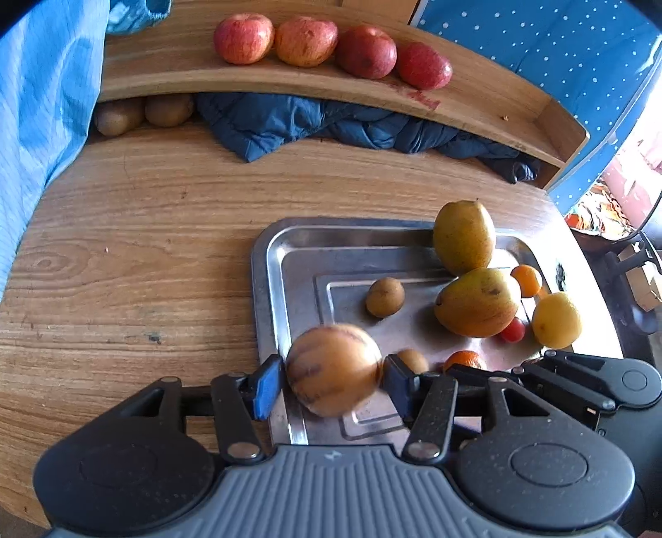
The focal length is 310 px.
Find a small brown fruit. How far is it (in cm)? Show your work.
Location: (384, 299)
Edge pixels: (385, 277), (385, 317)
Size in the image = 317 − 277 = 40 px
Physical size ≈ 2.8 cm
Depth = focal length × physical size ÷ size in the image = 310 × 2.8 ÷ 40 = 21.7 cm
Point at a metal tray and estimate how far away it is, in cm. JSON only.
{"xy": [315, 270], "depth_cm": 22.7}
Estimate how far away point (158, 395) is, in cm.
8.1
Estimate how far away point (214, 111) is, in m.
0.259
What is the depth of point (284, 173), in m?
0.271
